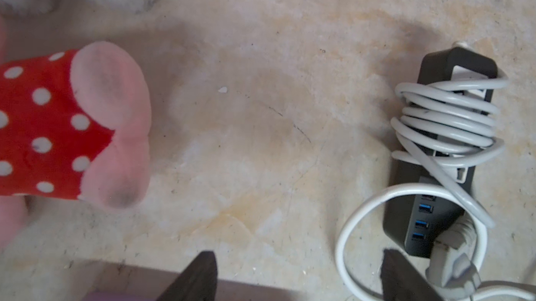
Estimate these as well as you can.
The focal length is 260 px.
lateral move to align with the black power strip at (401, 221): 3.3 inches right.
the black power strip at (401, 221) offset from the fingertips along pointing direction: 3.5 inches.
